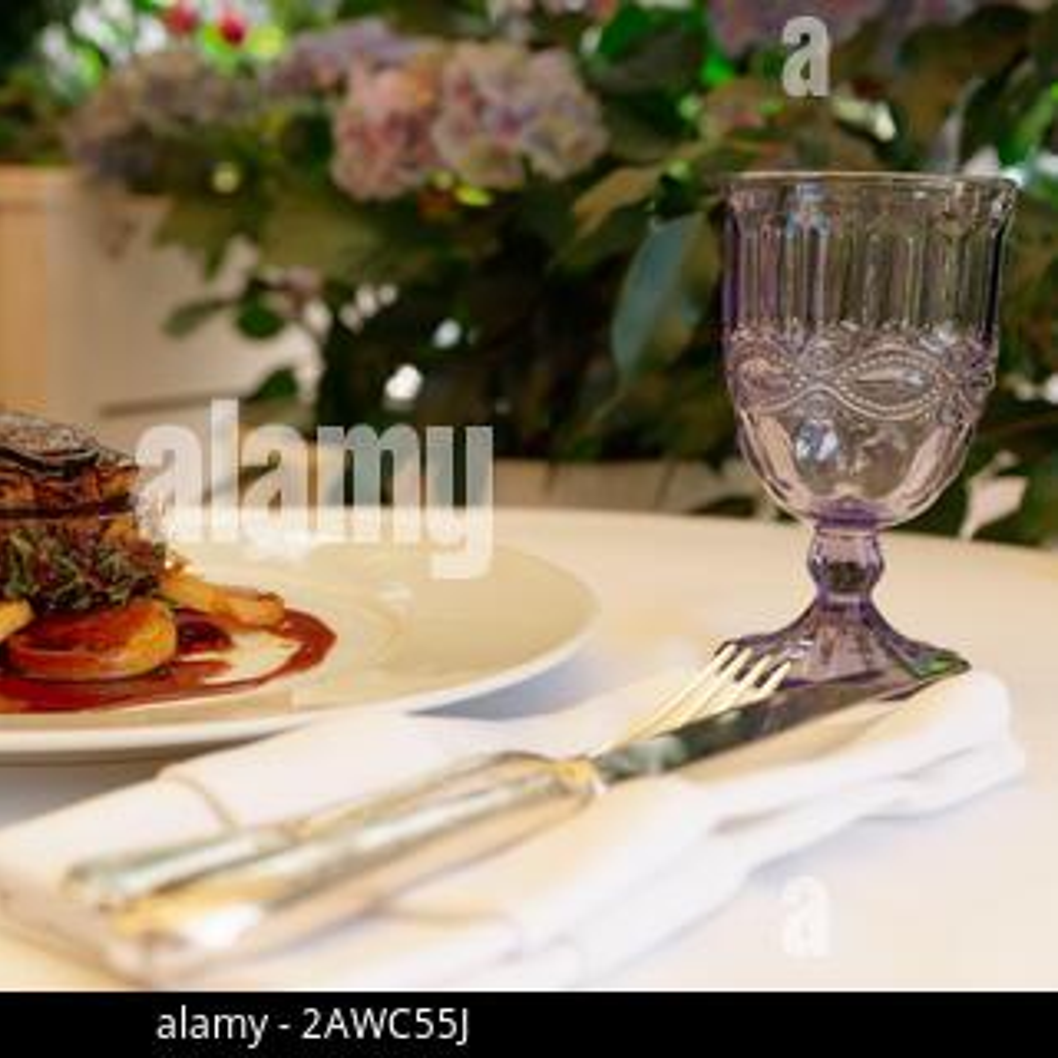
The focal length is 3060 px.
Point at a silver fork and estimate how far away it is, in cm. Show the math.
Location: (408, 798)
Edge pixels: (77, 897), (785, 672)
Apparent span = √((785 − 77)² + (897 − 672)²) = 743 px
Actual span ≈ 16.5 cm
Distance from the camera = focal length × actual span ÷ apparent span = 3060 × 16.5 ÷ 743 = 68.0 cm
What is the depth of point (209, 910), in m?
0.615
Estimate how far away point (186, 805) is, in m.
0.688
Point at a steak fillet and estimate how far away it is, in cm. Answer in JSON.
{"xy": [28, 524], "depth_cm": 83.3}
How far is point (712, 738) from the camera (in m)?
0.730
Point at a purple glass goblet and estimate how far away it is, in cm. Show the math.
Location: (857, 378)
Edge pixels: (844, 676), (871, 173)
Apparent span = √((871 − 844)² + (676 − 173)²) = 504 px
Actual span ≈ 14.3 cm
Distance from the camera = focal length × actual span ÷ apparent span = 3060 × 14.3 ÷ 504 = 86.8 cm
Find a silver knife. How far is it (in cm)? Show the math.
Location: (388, 838)
Edge pixels: (104, 930), (950, 672)
Apparent span = √((950 − 104)² + (930 − 672)²) = 884 px
Actual span ≈ 18.4 cm
Distance from the camera = focal length × actual span ÷ apparent span = 3060 × 18.4 ÷ 884 = 63.7 cm
